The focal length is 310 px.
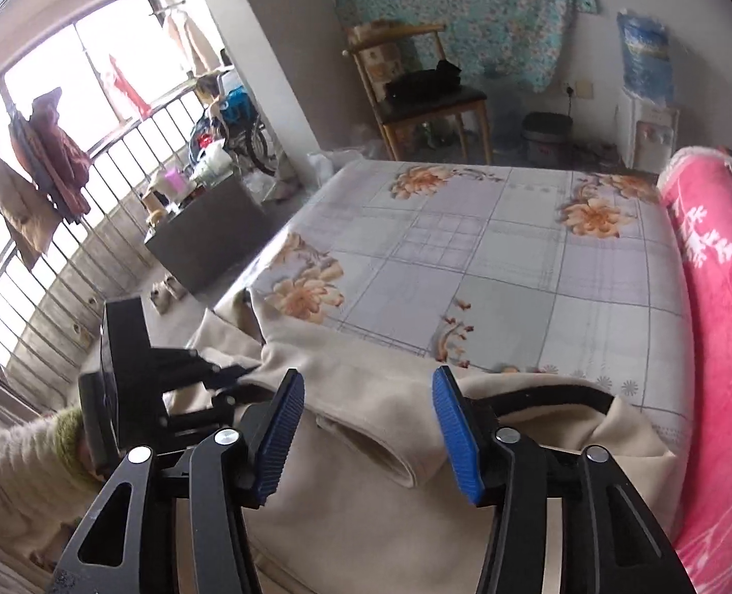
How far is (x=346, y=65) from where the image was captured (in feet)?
4.542

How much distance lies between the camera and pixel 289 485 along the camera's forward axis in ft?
0.692

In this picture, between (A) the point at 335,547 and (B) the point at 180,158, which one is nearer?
(A) the point at 335,547

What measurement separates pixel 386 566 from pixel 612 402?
183 millimetres

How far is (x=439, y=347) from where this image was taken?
26.6 cm

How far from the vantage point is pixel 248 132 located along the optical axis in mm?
1627

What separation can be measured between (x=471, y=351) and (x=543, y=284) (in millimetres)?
99

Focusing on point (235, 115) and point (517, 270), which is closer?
point (517, 270)

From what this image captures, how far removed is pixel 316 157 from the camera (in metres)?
1.373

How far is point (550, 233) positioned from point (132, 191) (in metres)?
2.469

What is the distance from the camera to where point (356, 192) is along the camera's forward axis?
19.66 inches

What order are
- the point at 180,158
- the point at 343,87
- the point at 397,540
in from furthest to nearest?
the point at 180,158, the point at 343,87, the point at 397,540

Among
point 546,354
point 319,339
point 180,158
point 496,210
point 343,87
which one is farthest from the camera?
point 180,158

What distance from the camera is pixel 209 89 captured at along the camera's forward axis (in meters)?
1.892

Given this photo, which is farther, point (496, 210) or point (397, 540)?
point (496, 210)

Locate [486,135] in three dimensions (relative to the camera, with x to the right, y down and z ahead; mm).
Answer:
(434, -588, 963)

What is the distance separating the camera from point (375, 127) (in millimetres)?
1557

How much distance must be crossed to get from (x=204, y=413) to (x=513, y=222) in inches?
14.58

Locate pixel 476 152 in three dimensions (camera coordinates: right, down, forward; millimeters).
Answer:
(522, -686, 1308)

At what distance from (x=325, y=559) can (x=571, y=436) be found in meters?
0.185

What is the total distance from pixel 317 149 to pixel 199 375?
4.766 feet

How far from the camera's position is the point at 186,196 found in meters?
1.222

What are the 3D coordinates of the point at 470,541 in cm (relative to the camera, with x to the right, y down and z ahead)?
(6.2, 14.7, 13.7)
